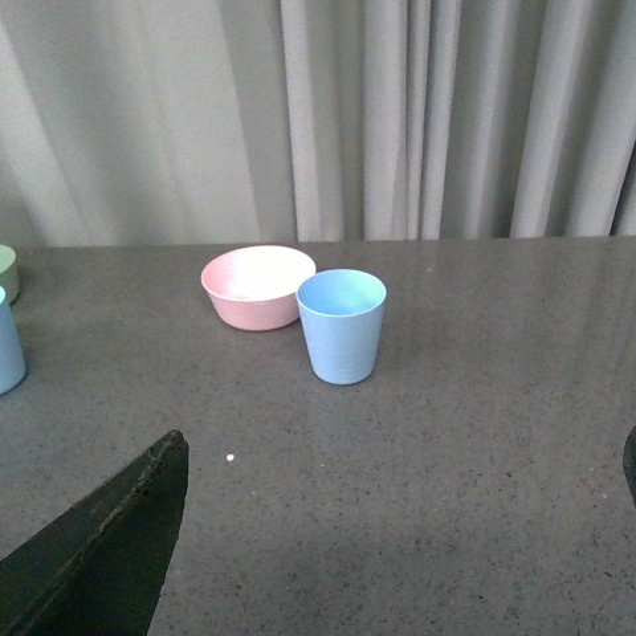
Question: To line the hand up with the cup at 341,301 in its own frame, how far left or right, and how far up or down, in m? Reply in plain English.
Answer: To line the gripper up with the cup at 341,301 in its own frame, it should move 0.028 m to the left and 0.158 m down.

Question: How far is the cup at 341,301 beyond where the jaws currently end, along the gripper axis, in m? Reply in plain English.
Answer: The cup at 341,301 lies ahead of the gripper tips, along the gripper axis, by 0.360 m.

